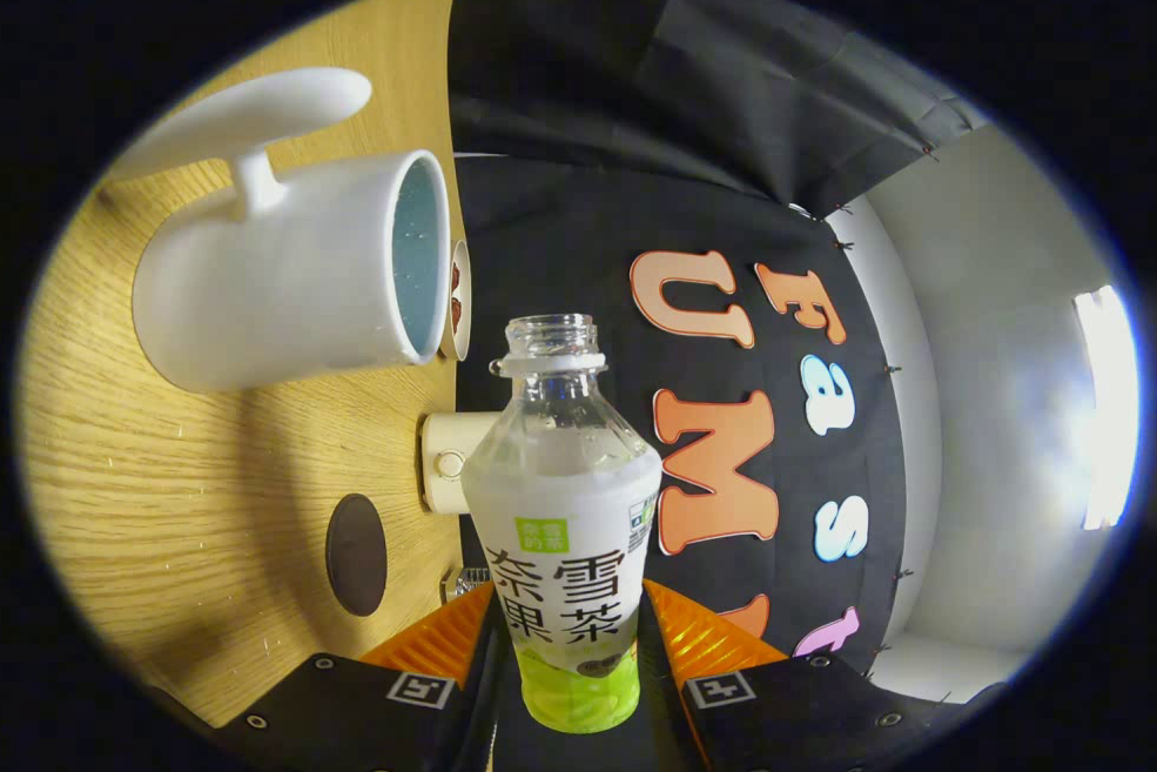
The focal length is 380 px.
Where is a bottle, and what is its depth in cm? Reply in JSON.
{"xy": [562, 465], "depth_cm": 8.7}
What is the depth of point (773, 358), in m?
0.688
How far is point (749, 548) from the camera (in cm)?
62.9
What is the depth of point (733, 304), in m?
0.685
